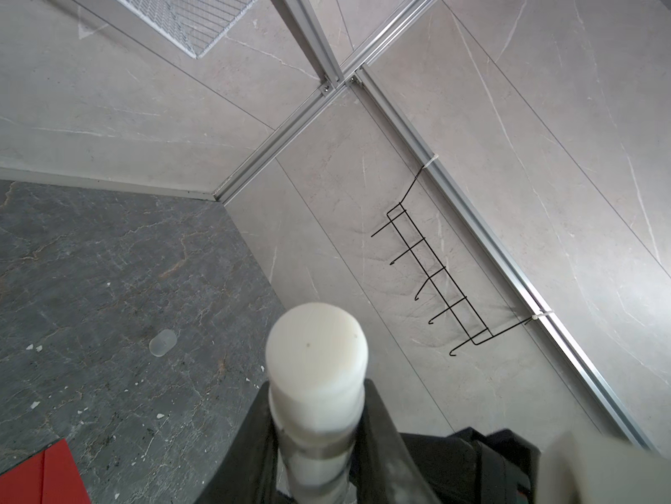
What's the camera's distance to the surface at (477, 278)? (Unit: centimetres) -> 65 centimetres.
Work out whether the surface at (5, 163) or the surface at (481, 188) is the more distant one. -> The surface at (481, 188).
how far away is the surface at (5, 163) from the surface at (423, 156)
(Unit: centimetres) -> 70 centimetres.
